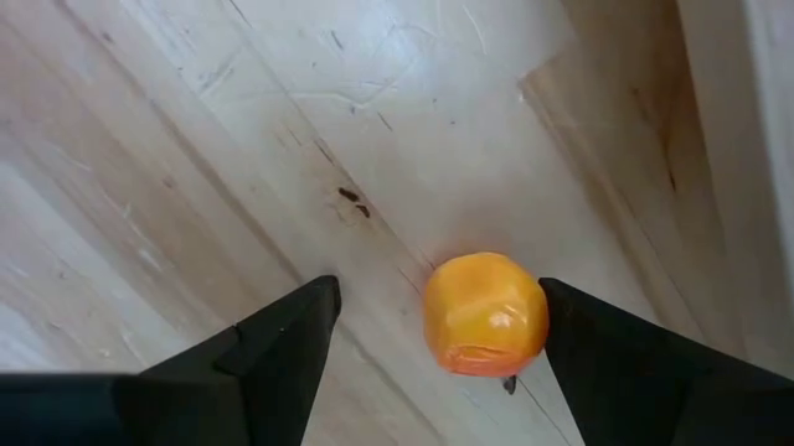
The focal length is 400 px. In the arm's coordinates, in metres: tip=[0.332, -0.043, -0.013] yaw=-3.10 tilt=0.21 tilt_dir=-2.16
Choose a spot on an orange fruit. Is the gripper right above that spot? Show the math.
Orange fruit: at (486, 310)
Where the gripper would land: (436, 292)
Offset right in the picture ~ 0.007 m
Offset up in the picture ~ 0.003 m
Picture right, in the arm's axes = (cos(yaw), sin(yaw)) = (cos(-3.10), sin(-3.10)) = (-0.999, -0.042)
Picture up, in the arm's axes = (-sin(yaw), cos(yaw)) = (0.042, -0.999)
Move = offset right * picture right + offset up * picture up = 0.007 * (-0.999, -0.042) + 0.003 * (0.042, -0.999) = (-0.007, -0.003) m
Goal = tip + move = (0.332, -0.043) + (-0.007, -0.003) = (0.325, -0.046) m
Distance to move = sqrt((-0.007)**2 + (-0.003)**2) = 0.008 m
Lined up (within 0.02 m)? 0.008 < 0.02, so yes
